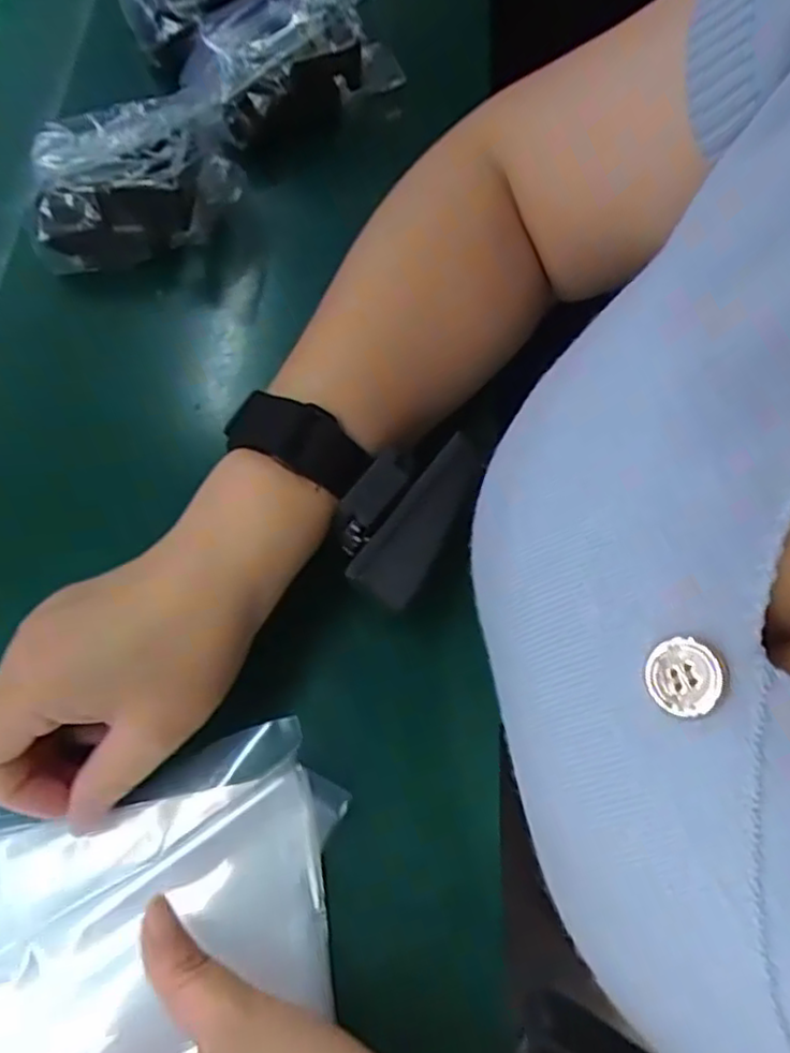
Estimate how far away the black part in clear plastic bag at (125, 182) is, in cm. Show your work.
Edges: (33, 222), (241, 168)
Real size ~ 11.1 cm
Size in pixels = sqrt((241 - 33)**2 + (222 - 168)**2) = 215 px
Focal length ~ 730 px
Depth = focal length * real size / size in pixels = 730 * 11.1 / 215 = 37.7 cm
